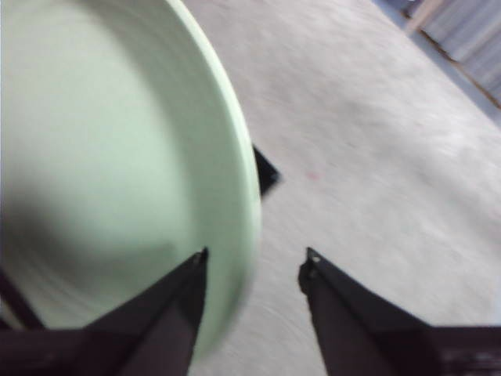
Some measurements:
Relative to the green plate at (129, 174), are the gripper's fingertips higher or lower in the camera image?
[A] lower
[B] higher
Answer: A
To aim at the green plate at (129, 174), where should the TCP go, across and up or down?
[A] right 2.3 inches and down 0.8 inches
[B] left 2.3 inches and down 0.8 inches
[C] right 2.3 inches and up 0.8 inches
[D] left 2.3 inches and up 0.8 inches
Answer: D
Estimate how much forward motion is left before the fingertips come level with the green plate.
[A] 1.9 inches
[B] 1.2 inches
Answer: A
